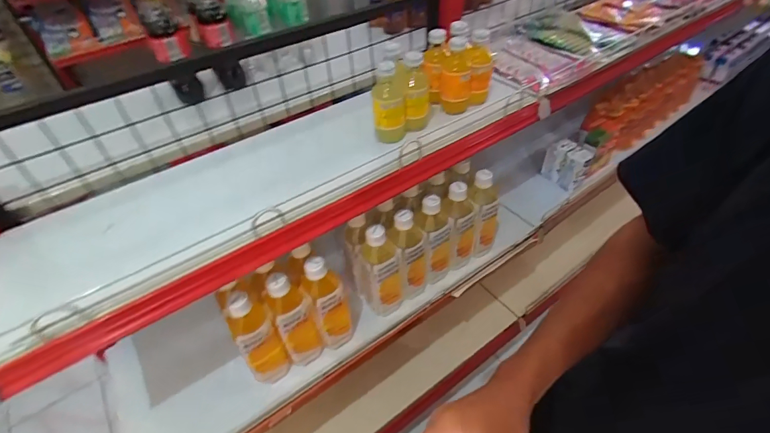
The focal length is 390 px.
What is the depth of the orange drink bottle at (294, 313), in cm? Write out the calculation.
Endpoints: (276, 272), (309, 363)
Actual size ≈ 15.9 cm
Apparent size = √((309 − 276)² + (363 − 272)²) = 97 px
Distance from the camera = focal length × actual size ÷ apparent size = 390 × 15.9 ÷ 97 = 63.9 cm
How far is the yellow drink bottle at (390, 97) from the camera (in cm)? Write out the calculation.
Endpoints: (384, 60), (392, 143)
Actual size ≈ 13.6 cm
Apparent size = √((392 − 384)² + (143 − 60)²) = 83 px
Distance from the camera = focal length × actual size ÷ apparent size = 390 × 13.6 ÷ 83 = 63.9 cm
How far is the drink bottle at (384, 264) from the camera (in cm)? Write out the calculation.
Endpoints: (375, 224), (388, 315)
Actual size ≈ 16.5 cm
Apparent size = √((388 − 375)² + (315 − 224)²) = 92 px
Distance from the camera = focal length × actual size ÷ apparent size = 390 × 16.5 ÷ 92 = 69.9 cm
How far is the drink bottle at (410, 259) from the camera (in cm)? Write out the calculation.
Endpoints: (400, 210), (421, 292)
Actual size ≈ 15.7 cm
Apparent size = √((421 − 400)² + (292 − 210)²) = 85 px
Distance from the camera = focal length × actual size ÷ apparent size = 390 × 15.7 ÷ 85 = 72.0 cm
